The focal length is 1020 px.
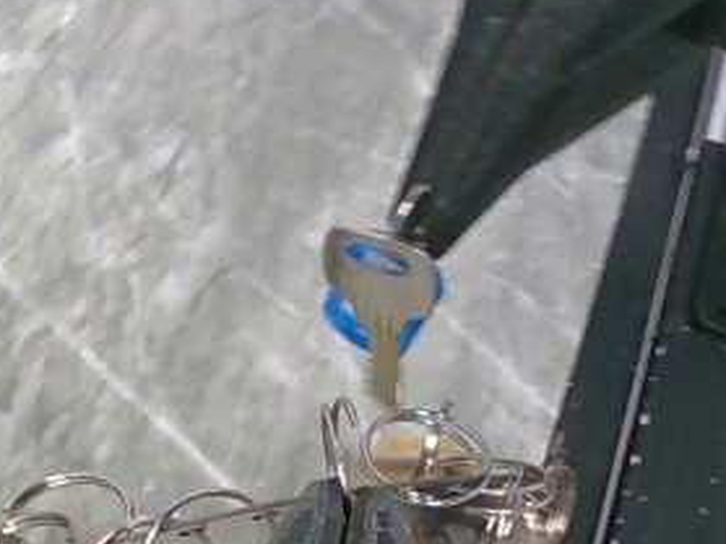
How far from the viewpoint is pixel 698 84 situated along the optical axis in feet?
1.851

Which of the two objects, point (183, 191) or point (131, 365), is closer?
point (131, 365)

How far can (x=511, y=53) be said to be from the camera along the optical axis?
18.3cm

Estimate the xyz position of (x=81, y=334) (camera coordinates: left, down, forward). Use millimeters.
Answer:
(115, 26, 420)

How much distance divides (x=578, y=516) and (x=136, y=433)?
18.6 centimetres

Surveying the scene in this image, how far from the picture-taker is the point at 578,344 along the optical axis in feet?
1.520

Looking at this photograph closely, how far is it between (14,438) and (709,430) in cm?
29.7

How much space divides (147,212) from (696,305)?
256 mm

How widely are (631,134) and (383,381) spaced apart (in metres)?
0.363

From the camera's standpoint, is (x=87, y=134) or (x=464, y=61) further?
(x=87, y=134)

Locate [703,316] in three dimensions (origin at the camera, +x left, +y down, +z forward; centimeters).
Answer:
(-16.0, 2.1, 47.5)

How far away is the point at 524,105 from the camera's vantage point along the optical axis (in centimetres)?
18.4

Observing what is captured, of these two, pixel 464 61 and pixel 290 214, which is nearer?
pixel 464 61

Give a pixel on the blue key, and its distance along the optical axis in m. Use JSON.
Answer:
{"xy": [381, 292], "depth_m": 0.209}

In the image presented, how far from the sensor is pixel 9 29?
1.610 ft

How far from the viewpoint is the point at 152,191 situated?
461 mm

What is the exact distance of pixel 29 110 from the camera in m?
0.470

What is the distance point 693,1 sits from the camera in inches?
7.87
